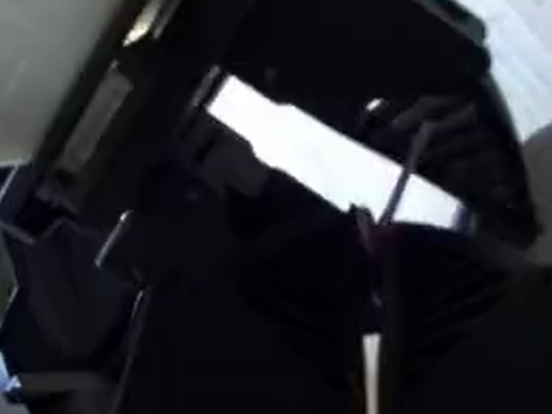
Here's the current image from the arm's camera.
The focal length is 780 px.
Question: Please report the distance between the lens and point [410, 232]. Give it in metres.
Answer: 0.161 metres

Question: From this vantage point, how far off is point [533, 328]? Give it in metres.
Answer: 0.128 metres

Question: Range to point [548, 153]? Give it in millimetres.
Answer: 241 millimetres

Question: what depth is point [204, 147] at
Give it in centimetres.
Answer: 19.6 centimetres

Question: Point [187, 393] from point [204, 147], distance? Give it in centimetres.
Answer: 8.4 centimetres

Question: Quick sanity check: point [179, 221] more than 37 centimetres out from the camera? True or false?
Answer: false

